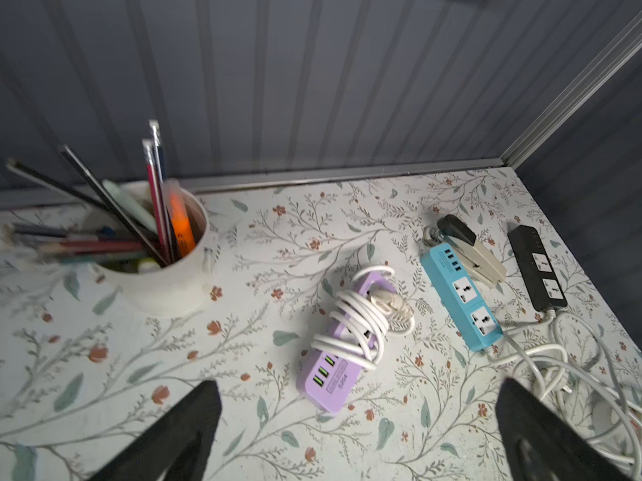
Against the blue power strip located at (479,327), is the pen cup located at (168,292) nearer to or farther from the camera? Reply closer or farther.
closer
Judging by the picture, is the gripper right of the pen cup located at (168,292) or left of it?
right
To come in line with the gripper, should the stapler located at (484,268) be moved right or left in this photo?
left
